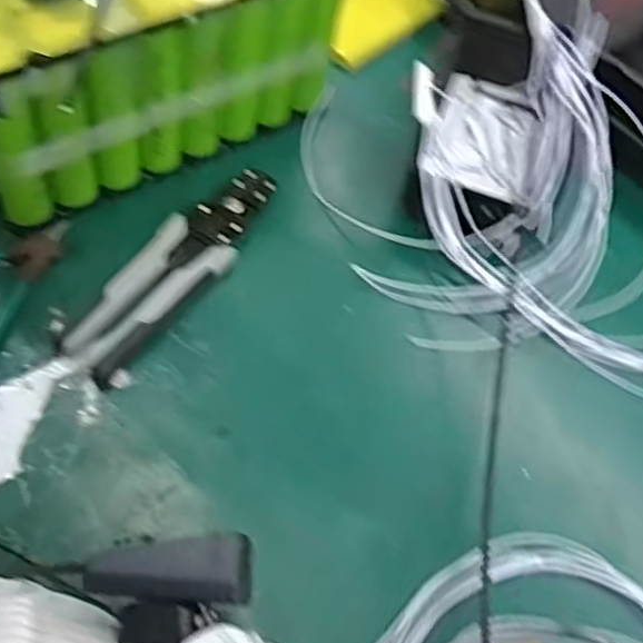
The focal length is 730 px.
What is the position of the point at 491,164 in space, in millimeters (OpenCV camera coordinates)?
(128, -121, 559)

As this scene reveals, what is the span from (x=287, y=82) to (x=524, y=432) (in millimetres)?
299

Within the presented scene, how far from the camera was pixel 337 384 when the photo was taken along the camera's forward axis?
475 millimetres

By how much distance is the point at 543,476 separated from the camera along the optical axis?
469 mm

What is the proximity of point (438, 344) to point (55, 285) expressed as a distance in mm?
259

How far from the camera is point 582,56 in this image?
0.527 meters

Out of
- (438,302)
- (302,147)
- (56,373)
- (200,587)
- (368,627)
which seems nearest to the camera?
(200,587)

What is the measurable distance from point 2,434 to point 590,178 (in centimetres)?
41.8

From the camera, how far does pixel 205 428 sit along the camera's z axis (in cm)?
43.6

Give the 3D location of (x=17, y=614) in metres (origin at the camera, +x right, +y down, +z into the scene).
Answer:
(-0.129, 0.123, 0.310)

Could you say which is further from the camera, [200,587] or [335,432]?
[335,432]

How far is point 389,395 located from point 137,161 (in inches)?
9.39

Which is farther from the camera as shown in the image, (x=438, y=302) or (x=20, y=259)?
(x=438, y=302)

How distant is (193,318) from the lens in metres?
0.469

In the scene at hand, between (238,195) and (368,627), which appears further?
(238,195)

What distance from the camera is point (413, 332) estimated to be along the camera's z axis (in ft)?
1.636

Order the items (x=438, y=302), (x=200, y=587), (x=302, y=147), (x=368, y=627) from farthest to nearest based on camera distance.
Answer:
(x=302, y=147), (x=438, y=302), (x=368, y=627), (x=200, y=587)

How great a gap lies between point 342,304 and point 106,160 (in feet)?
0.622

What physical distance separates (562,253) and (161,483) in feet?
1.011

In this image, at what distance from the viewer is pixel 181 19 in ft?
1.397

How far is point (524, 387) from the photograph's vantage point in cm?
49.0

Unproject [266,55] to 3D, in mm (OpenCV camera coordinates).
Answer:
(-39, -189, 504)

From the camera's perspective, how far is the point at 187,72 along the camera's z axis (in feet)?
1.552
